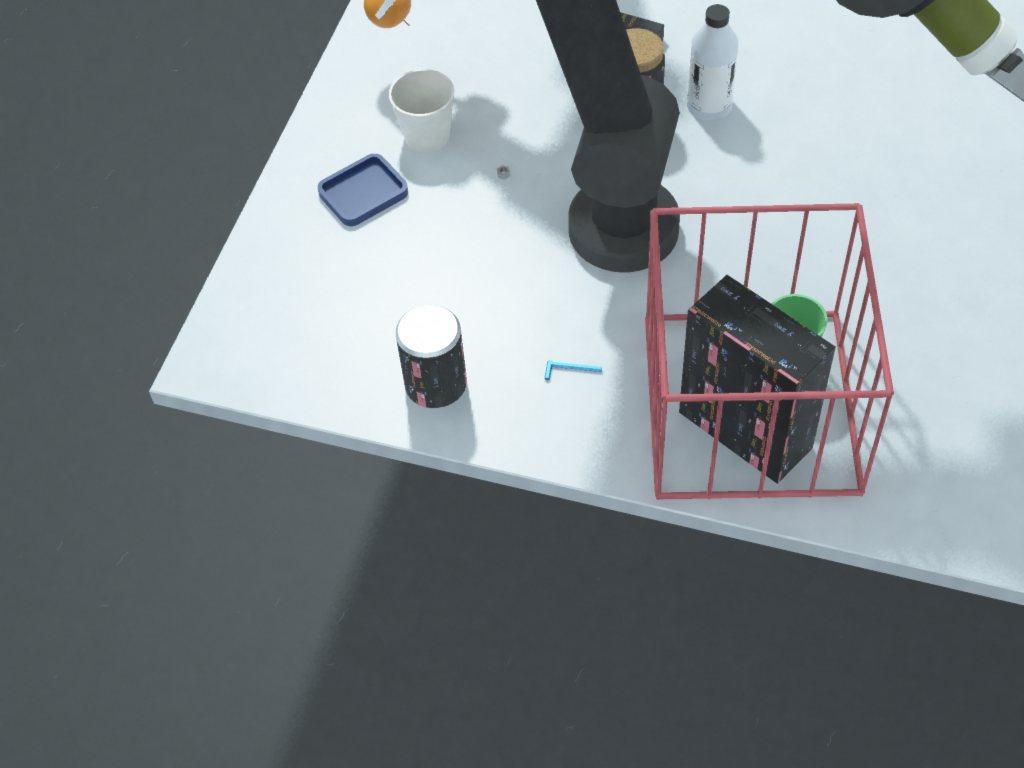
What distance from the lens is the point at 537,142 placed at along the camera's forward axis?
200.1 centimetres

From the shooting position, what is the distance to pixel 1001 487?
167.3 cm

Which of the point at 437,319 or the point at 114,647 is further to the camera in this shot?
the point at 114,647

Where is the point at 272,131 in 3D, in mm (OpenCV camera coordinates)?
(-480, -506, 3029)

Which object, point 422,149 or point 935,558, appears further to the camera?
point 422,149

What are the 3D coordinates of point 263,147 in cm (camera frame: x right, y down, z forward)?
(-49.4, -47.0, 300.4)

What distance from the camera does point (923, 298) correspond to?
1.826m

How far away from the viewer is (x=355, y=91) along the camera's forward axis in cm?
207.0

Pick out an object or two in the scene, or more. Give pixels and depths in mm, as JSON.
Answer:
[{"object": "cup", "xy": [423, 108], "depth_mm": 2014}, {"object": "box", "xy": [757, 362], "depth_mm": 1554}]

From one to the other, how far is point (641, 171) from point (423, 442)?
0.398 meters

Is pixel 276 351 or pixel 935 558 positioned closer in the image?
pixel 935 558

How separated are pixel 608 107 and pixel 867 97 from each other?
50.7cm

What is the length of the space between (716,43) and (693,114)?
128mm

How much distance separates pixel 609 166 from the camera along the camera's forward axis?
1.731m

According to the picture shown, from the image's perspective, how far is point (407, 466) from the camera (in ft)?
8.414

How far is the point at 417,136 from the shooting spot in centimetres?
196.7

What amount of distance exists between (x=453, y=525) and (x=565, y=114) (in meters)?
0.776

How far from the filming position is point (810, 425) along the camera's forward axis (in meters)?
1.650
